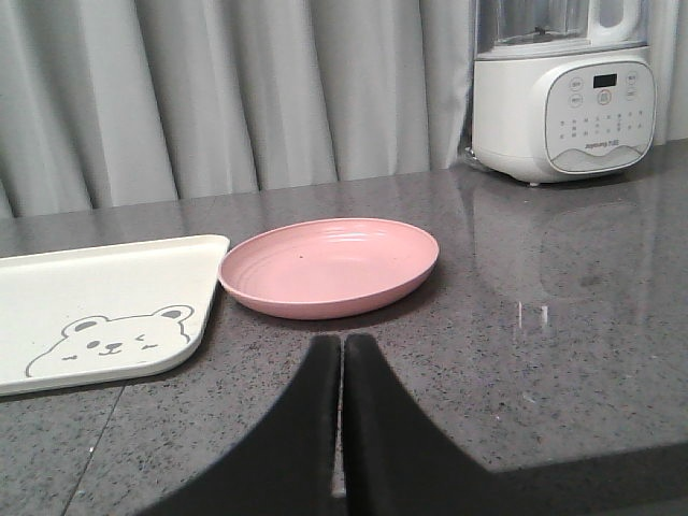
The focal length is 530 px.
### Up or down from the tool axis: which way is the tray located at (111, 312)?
For pointing at the tray located at (111, 312), the required vertical shift in gripper coordinates is down.

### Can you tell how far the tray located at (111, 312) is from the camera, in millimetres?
The z-distance from the camera to the tray located at (111, 312) is 464 mm.

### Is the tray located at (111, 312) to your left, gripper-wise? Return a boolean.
True

